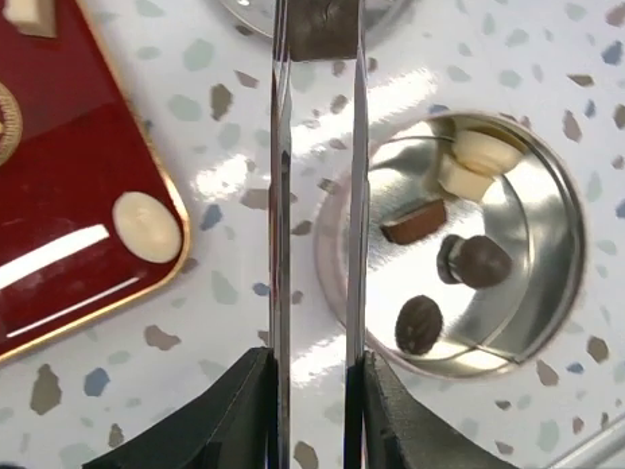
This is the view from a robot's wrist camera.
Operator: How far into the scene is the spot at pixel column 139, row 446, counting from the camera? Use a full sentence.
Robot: The distance from the camera to the spot at pixel column 139, row 446 is 7.9 cm.
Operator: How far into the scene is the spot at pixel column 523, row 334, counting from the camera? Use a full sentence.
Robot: The distance from the camera to the spot at pixel column 523, row 334 is 29.3 cm.
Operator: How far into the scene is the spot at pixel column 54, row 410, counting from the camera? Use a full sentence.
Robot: The distance from the camera to the spot at pixel column 54, row 410 is 28.1 cm.
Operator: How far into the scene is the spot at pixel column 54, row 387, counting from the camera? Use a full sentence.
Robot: The distance from the camera to the spot at pixel column 54, row 387 is 28.2 cm.
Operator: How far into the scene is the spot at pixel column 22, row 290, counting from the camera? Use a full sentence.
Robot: The distance from the camera to the spot at pixel column 22, row 290 is 28.0 cm.
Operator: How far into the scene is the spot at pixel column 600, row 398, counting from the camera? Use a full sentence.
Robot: The distance from the camera to the spot at pixel column 600, row 398 is 33.0 cm.
